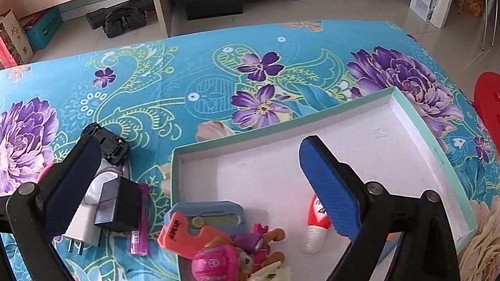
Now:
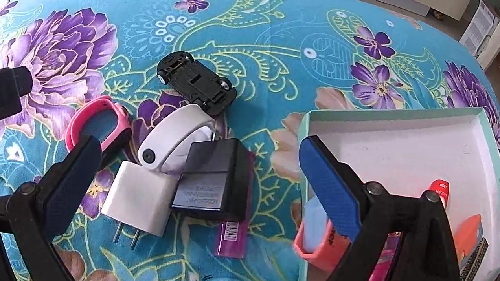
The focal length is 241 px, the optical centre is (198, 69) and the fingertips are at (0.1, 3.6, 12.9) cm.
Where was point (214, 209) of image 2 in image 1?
[111, 221]
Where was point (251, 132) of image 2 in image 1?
[146, 169]
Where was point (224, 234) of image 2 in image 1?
[132, 239]
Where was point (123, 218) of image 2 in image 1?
[71, 235]
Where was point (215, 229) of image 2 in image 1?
[129, 237]
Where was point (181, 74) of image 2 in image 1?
[94, 139]
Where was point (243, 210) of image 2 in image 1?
[137, 221]
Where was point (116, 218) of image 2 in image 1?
[68, 236]
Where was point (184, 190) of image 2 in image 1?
[98, 213]
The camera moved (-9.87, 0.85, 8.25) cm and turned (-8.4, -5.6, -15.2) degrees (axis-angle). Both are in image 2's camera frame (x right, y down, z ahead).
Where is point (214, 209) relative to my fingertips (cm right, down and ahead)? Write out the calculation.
In image 1: (111, 221)
Lens distortion: too large to triangulate
Depth by eye ~ 11.6 cm
Right of the camera ~ 0.9 cm
Down from the camera ~ 7.7 cm
Offset = (right, down, depth) - fingertips = (0.9, 7.7, 11.6) - (0.1, 3.6, 12.9) = (0.8, 4.1, -1.3) cm
Is that point where the fingertips would close? no
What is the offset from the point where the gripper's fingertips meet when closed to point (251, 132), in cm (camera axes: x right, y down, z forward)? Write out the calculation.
In image 1: (146, 169)
Lens distortion: too large to triangulate
Depth by eye ~ 18.8 cm
Right of the camera ~ 4.3 cm
Down from the camera ~ 5.2 cm
Offset = (right, down, depth) - fingertips = (4.3, 5.2, 18.8) - (0.1, 3.6, 12.9) = (4.2, 1.6, 5.9) cm
Is that point where the fingertips would close? no
